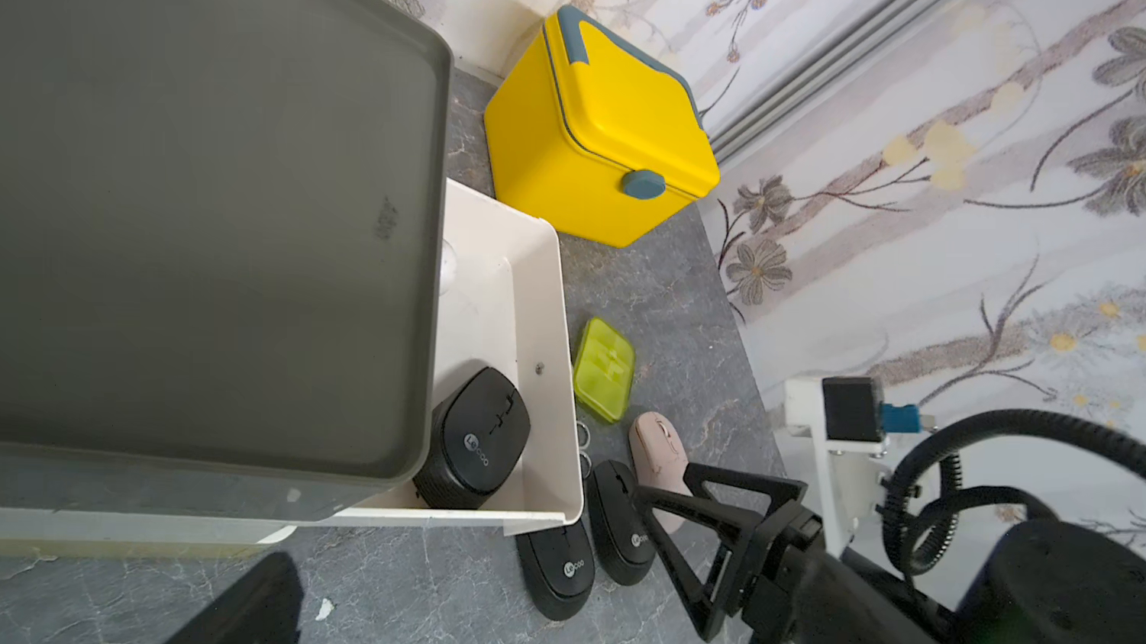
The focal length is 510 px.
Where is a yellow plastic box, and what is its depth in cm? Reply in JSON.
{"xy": [595, 135], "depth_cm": 45.9}
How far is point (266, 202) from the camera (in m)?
0.17
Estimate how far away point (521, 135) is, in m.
0.52
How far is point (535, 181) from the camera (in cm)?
50.1
